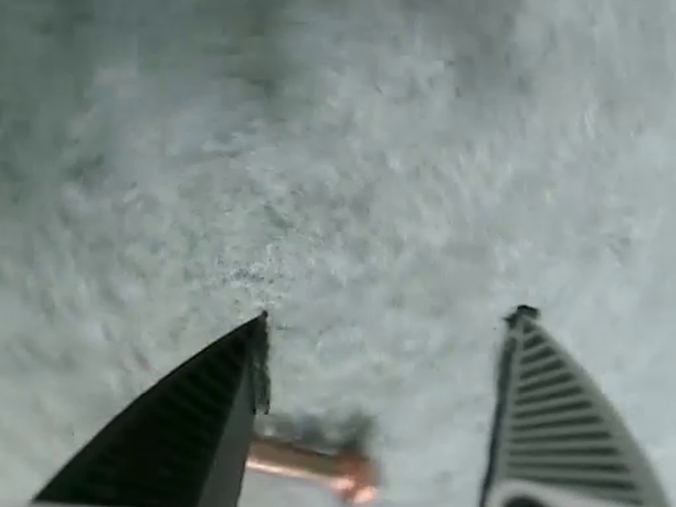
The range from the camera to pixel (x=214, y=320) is 16.5cm.
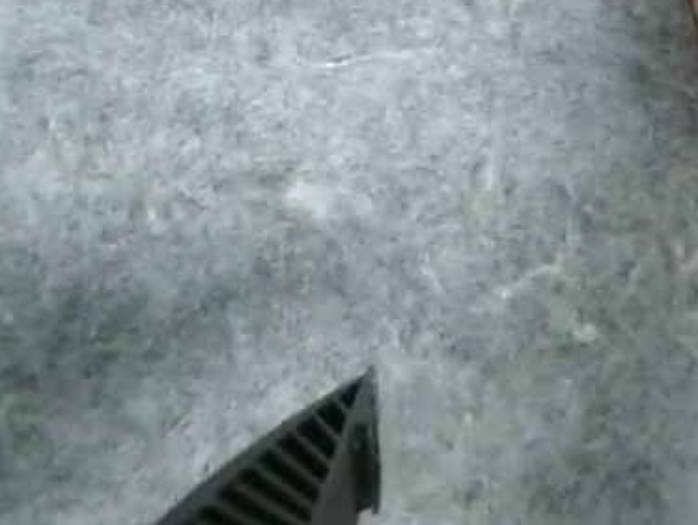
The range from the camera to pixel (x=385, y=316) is 19.6cm.
